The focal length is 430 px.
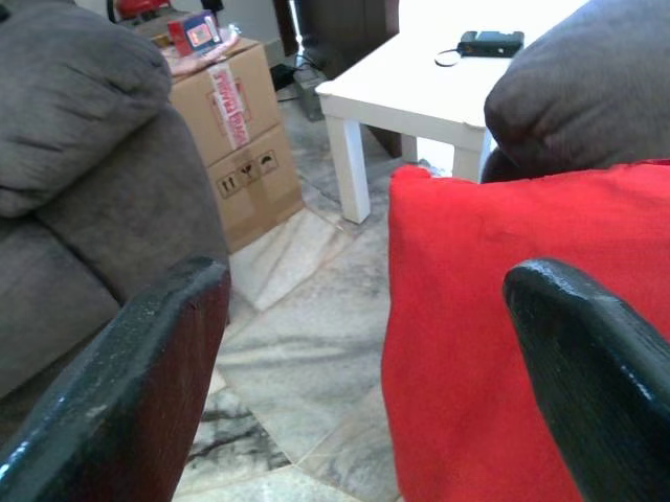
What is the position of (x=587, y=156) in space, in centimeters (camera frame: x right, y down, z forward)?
(18.5, -6.9, 31.1)

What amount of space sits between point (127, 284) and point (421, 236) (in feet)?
1.697

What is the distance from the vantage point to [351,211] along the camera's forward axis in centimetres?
102.0

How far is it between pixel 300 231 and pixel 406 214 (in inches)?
27.92

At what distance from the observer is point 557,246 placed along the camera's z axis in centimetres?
25.0

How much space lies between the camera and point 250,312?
2.993 ft

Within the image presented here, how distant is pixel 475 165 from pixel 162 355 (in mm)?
721

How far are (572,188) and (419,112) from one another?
488 mm

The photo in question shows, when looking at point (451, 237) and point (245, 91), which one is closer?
point (451, 237)

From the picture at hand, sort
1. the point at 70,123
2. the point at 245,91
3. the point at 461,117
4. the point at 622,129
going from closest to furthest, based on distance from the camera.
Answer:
the point at 622,129, the point at 70,123, the point at 461,117, the point at 245,91

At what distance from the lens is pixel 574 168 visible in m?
0.321

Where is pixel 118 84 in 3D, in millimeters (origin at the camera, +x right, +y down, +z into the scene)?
(-258, -197, 503)

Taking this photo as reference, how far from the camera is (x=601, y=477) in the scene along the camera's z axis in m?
0.066

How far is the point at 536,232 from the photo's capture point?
0.266m

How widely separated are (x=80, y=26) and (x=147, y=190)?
0.713ft

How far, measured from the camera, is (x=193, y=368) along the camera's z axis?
0.251 feet

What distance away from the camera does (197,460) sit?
723 mm

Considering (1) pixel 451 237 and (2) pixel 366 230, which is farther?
(2) pixel 366 230

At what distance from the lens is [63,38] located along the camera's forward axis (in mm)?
511

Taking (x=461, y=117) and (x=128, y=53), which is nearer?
(x=128, y=53)

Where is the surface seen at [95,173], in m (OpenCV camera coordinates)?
(-0.315, -0.101, 0.556)

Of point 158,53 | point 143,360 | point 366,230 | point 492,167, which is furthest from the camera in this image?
point 366,230

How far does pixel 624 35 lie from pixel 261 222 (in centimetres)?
82.8
